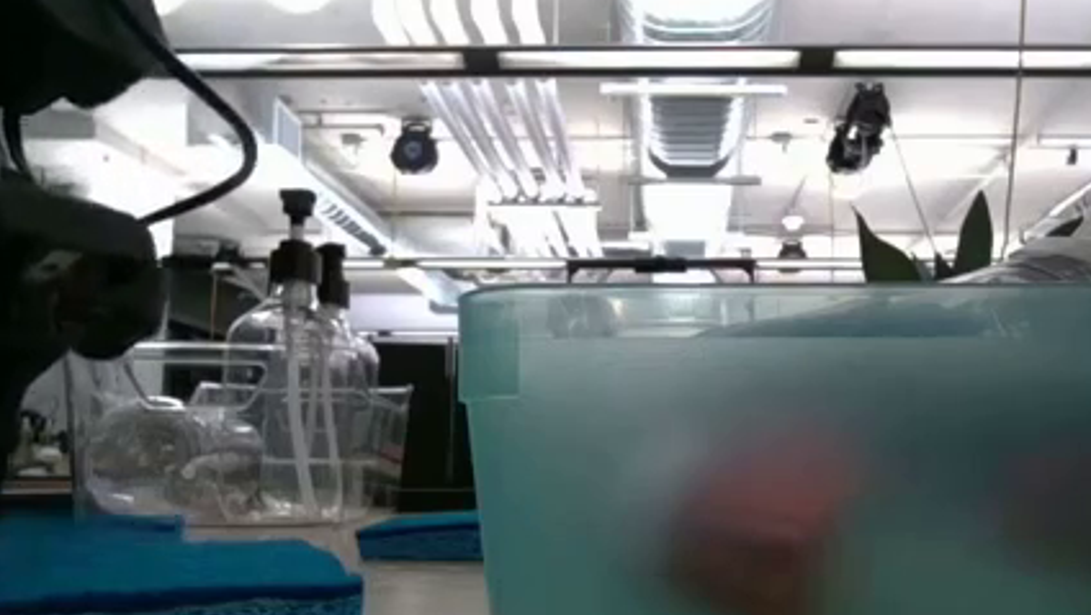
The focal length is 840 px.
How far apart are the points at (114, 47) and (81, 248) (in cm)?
8.4
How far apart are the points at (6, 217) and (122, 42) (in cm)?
9.0
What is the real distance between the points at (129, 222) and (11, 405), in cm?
8.5
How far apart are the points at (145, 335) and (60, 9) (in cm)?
14.1
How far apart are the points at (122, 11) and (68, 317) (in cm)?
13.2
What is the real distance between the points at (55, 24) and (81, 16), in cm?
0.9
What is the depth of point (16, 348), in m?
0.30
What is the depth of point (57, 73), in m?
0.31
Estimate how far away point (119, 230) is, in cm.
28.8
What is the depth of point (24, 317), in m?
0.30
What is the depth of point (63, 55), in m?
0.30
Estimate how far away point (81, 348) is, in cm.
37.9
